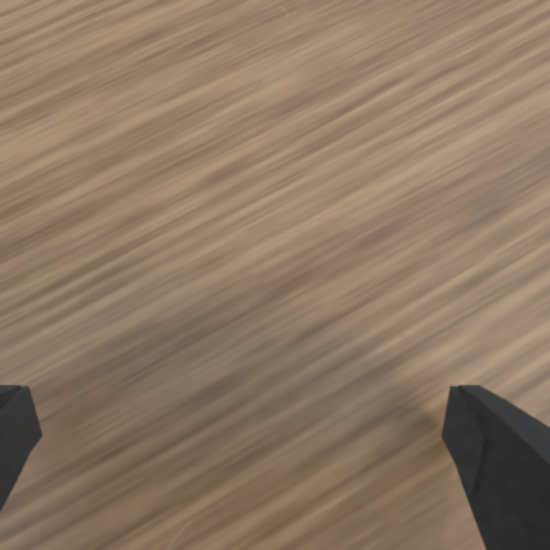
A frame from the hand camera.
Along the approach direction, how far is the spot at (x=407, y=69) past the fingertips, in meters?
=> around 0.068m
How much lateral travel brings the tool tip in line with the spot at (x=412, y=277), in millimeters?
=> right 46mm
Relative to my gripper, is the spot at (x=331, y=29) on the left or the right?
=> right
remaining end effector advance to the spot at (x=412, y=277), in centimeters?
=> around 2.6cm
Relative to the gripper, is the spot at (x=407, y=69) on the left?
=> no
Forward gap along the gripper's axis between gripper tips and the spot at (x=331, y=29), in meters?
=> around 0.079m
